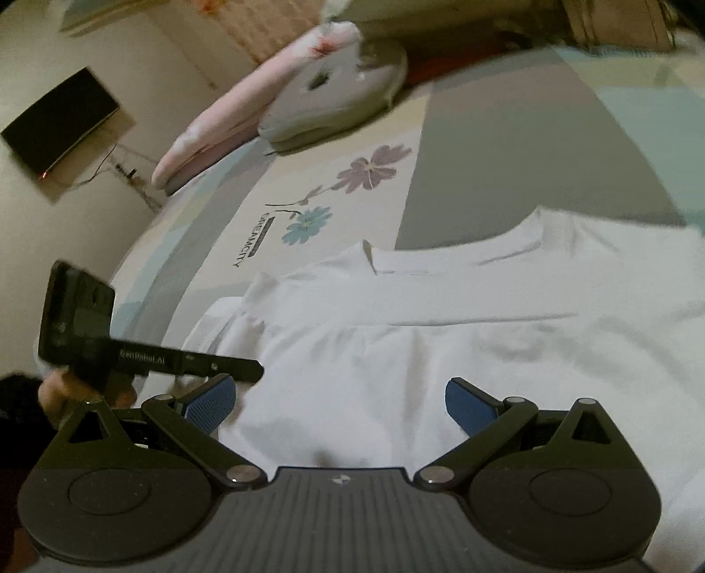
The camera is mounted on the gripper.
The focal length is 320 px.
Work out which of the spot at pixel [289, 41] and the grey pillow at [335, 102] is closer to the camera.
The grey pillow at [335, 102]
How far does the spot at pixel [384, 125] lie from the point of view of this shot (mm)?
444 millimetres
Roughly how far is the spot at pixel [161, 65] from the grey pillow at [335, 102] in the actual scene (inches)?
90.1 inches
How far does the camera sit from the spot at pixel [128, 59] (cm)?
143.3 centimetres
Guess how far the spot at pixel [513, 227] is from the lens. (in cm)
20.7 centimetres
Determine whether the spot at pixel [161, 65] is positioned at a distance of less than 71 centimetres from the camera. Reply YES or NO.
NO
